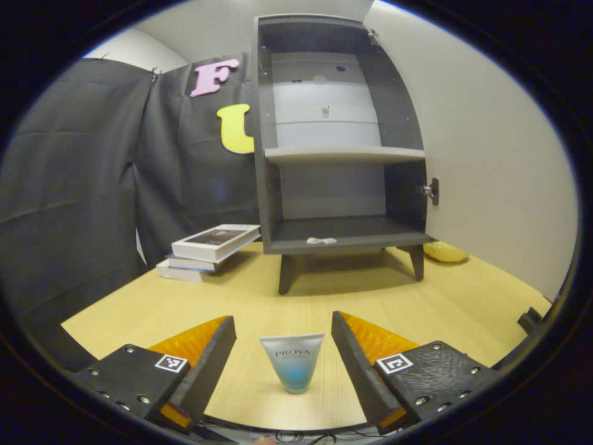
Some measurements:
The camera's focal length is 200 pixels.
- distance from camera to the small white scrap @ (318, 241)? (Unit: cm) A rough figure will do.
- 42 centimeters
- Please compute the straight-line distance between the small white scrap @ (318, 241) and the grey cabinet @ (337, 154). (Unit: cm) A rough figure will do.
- 21 centimeters
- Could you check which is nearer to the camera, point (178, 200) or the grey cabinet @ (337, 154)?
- The grey cabinet @ (337, 154)
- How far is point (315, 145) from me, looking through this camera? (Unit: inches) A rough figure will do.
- 25 inches
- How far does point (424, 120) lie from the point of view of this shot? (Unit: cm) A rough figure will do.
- 31 centimeters
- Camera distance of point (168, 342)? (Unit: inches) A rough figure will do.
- 3 inches
